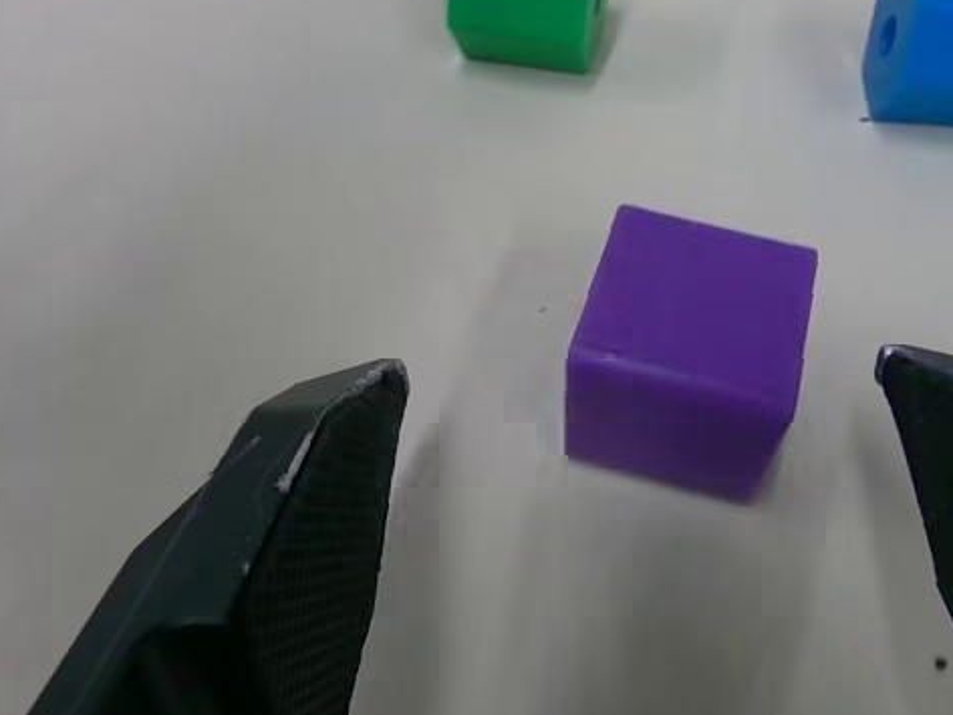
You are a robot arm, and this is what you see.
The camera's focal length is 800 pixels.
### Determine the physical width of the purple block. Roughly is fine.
The width of the purple block is 3 centimeters.

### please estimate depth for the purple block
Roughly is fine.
The camera is separated from the purple block by 10 centimeters.

